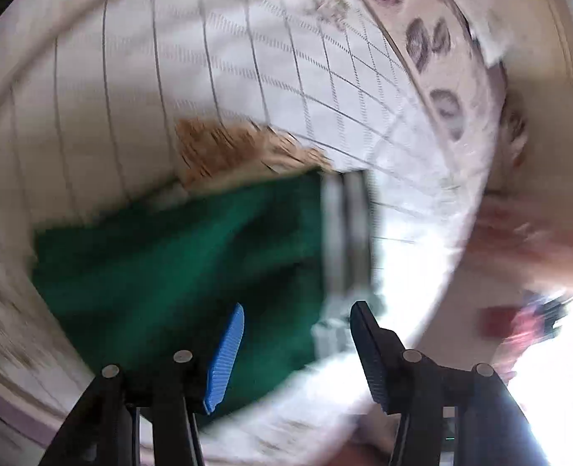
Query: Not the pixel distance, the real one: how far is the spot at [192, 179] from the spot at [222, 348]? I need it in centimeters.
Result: I'd say 18.6 centimeters.
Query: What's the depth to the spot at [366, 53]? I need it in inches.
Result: Its depth is about 11.9 inches.
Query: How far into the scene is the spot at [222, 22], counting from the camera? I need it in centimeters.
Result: Roughly 19.9 centimeters.
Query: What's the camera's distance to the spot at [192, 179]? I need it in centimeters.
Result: Roughly 23.0 centimeters.
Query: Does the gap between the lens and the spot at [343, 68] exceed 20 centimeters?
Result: Yes
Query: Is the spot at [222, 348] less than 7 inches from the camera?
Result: Yes
